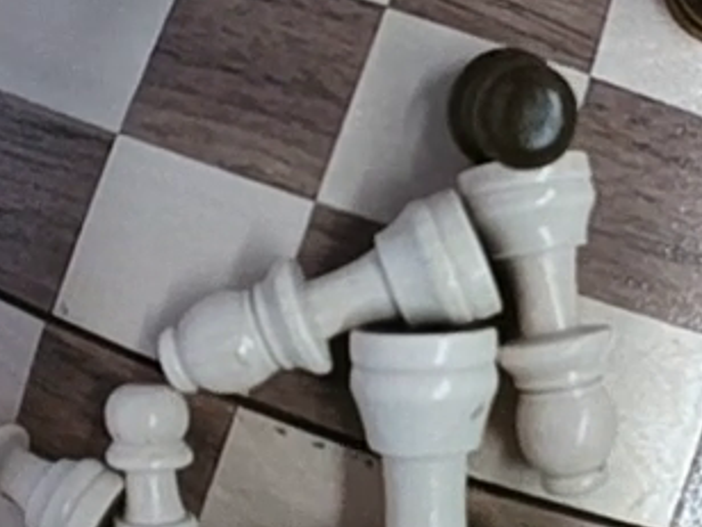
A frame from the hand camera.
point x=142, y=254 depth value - 107 mm
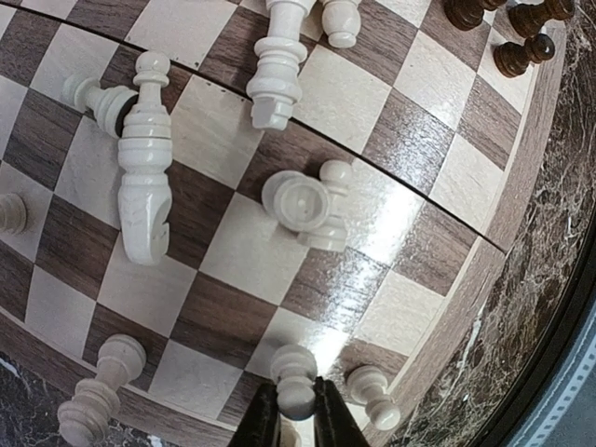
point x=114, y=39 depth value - 87 mm
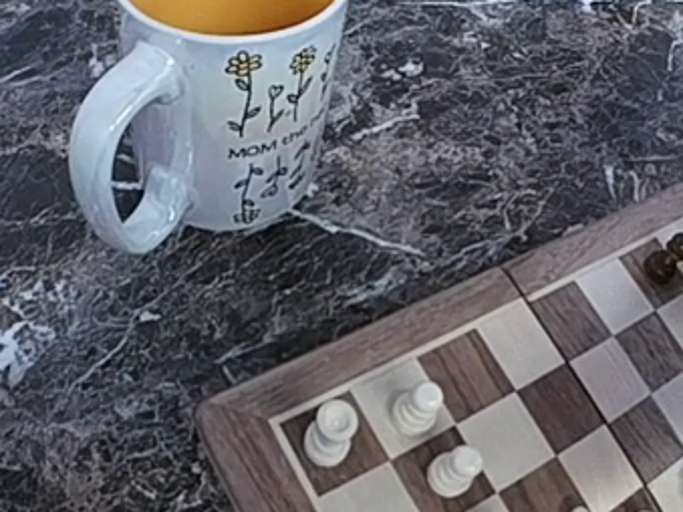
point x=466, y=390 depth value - 263 mm
